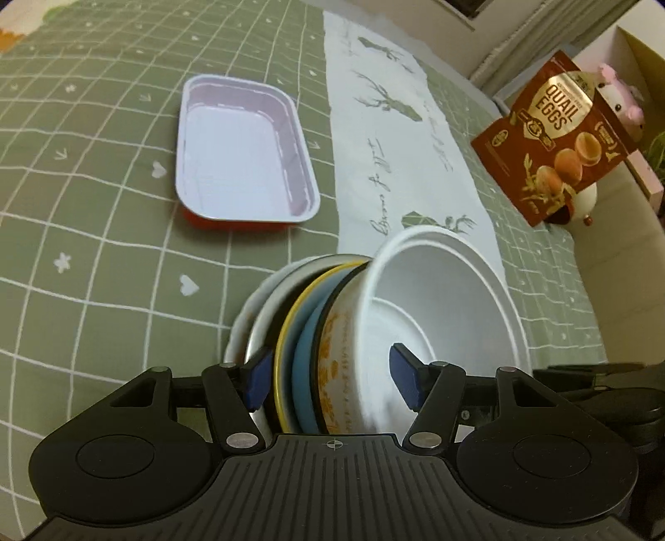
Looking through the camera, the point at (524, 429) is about 6 cm away.
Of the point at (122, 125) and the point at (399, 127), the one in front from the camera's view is the point at (122, 125).
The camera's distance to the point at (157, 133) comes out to 23 cm.
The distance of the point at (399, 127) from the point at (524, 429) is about 49 cm.
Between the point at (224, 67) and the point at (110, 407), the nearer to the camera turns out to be the point at (110, 407).
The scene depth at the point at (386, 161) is 39 cm.
